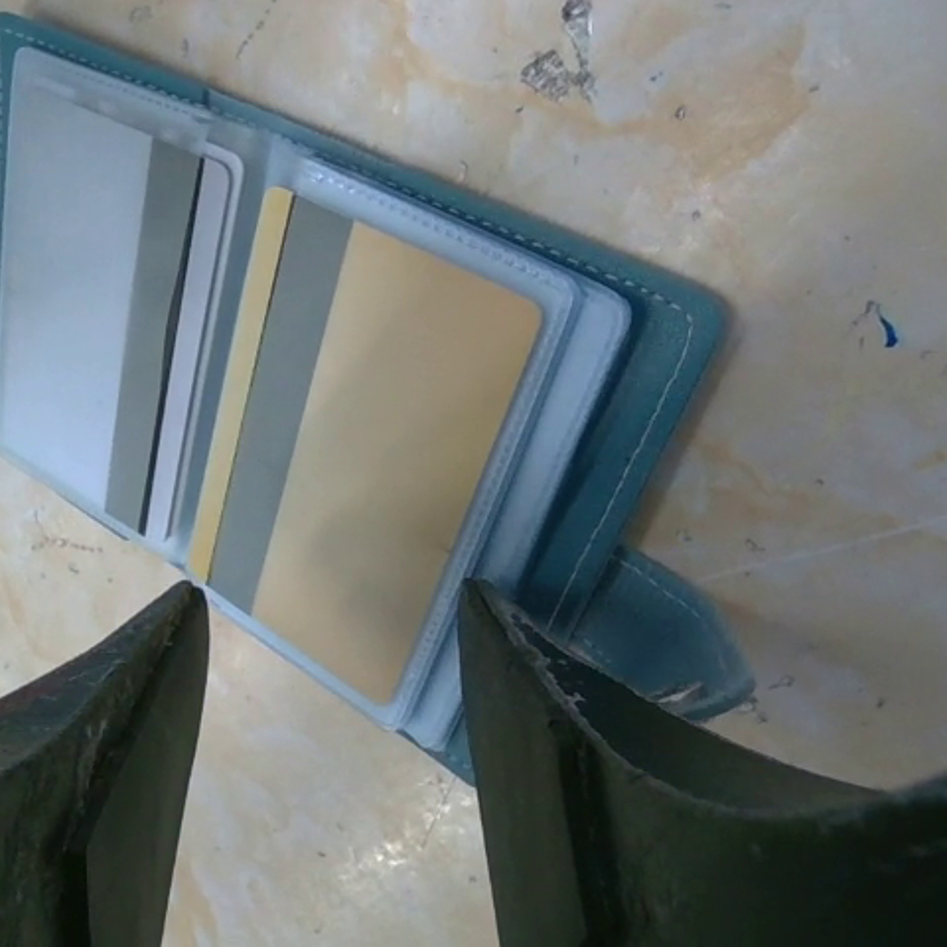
What is the projected distance from the fingertips to the card holder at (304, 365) along the approach direction? A rough figure will do. Tell me briefly.
Still 3 centimeters.
Does the hand's line of travel pass the card holder at a distance of 1 centimeter or less? Reply YES or NO.
NO
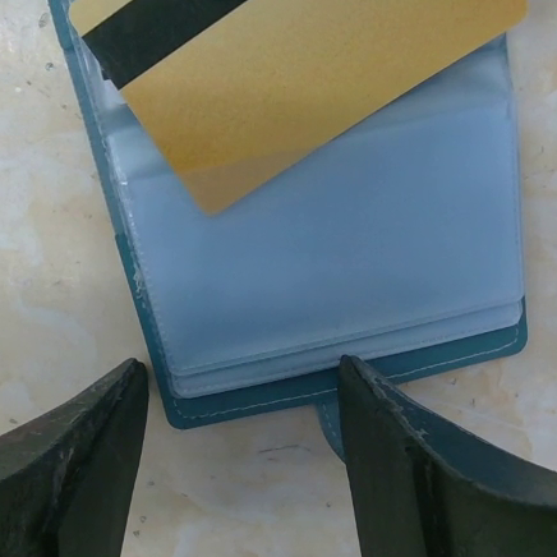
What is the projected distance from the fingertips to the tan-orange credit card along the approach direction? A rough figure will do. Tell me briefly.
Still 3 centimeters.
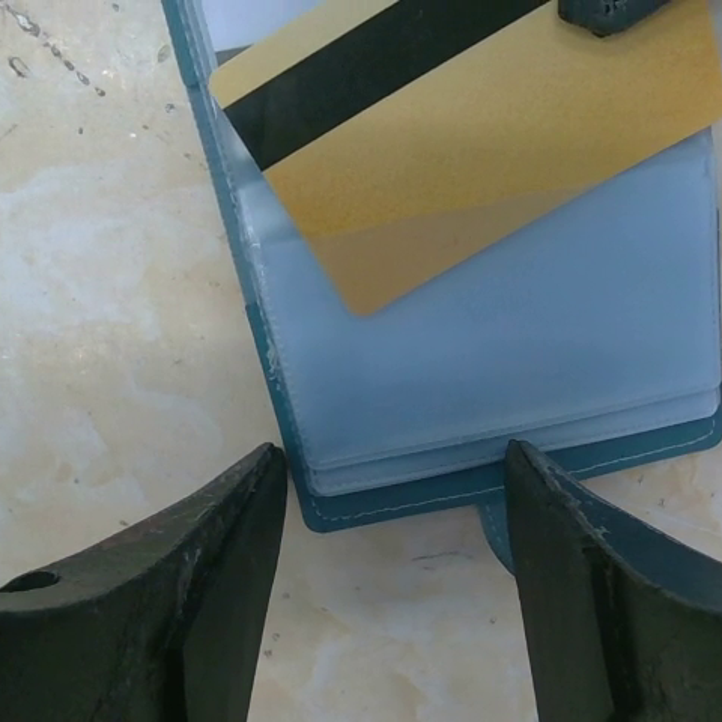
What is the projected distance from the fingertips to the tan-orange credit card along the approach direction? A rough figure will do. Tell me briefly.
Still 3 centimeters.
